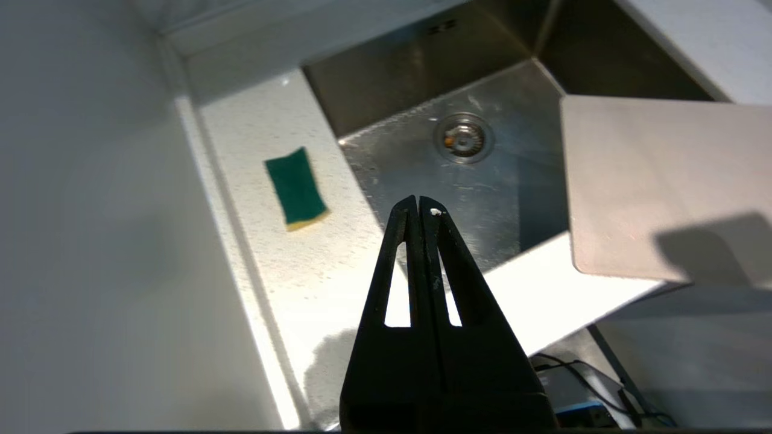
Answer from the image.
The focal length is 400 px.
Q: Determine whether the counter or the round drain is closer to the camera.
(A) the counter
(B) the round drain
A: A
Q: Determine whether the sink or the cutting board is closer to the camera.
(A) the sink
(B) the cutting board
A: B
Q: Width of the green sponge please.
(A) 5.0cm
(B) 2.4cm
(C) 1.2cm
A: A
